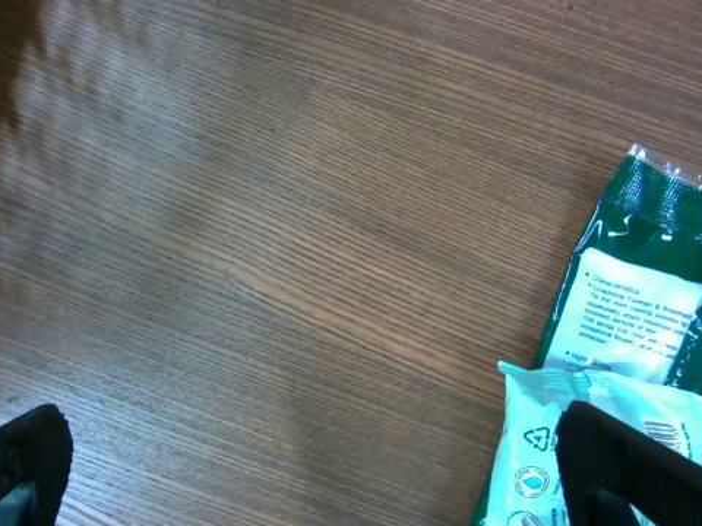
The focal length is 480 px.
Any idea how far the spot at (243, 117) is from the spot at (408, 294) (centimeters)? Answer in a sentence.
As the crow flies, the spot at (243, 117) to the spot at (408, 294) is 10.9 centimetres.
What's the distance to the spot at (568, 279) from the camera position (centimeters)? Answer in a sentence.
The camera is separated from the spot at (568, 279) by 21.3 centimetres.
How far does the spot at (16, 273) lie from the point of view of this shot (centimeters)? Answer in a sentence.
The camera is separated from the spot at (16, 273) by 20.9 centimetres.
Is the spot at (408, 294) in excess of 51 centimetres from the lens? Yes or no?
No
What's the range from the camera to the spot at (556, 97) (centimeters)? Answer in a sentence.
From the lens, the spot at (556, 97) is about 21.5 centimetres away.
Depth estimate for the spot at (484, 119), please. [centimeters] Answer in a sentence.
The estimated depth of the spot at (484, 119) from the camera is 21.4 centimetres.
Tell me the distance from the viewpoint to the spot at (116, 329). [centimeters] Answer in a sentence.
The depth of the spot at (116, 329) is 21.1 centimetres.
